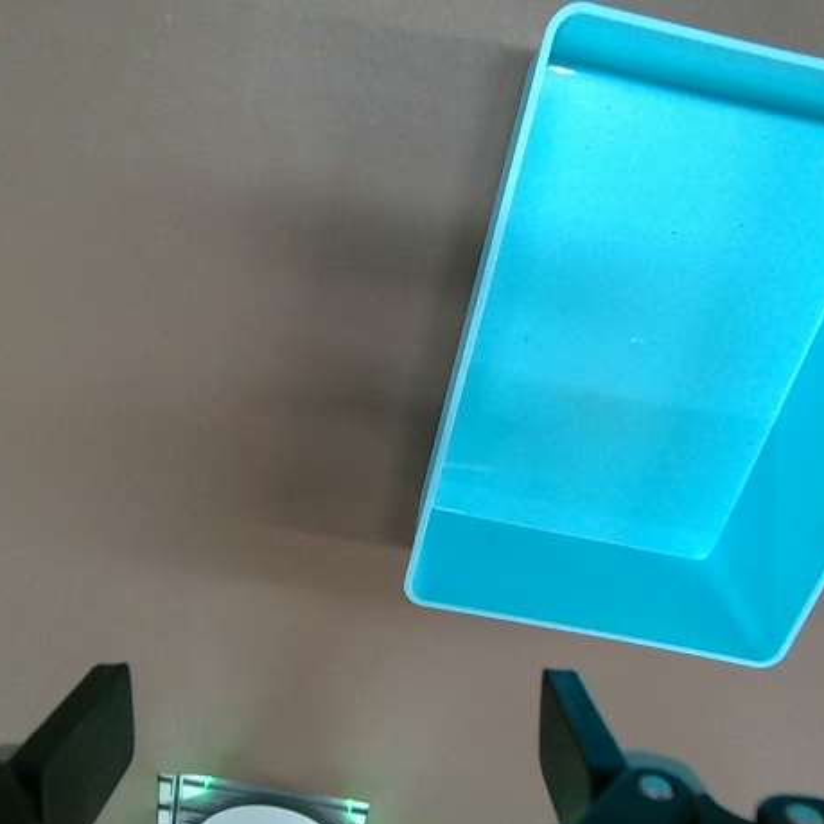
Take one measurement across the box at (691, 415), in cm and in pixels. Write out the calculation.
Real size ≈ 32.4 cm
Edges: (639, 643), (776, 50)
Size in the image = sqrt((776 - 639)^2 + (643 - 50)^2) = 609 px
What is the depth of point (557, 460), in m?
0.487
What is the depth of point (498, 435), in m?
0.481
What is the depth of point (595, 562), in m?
0.486
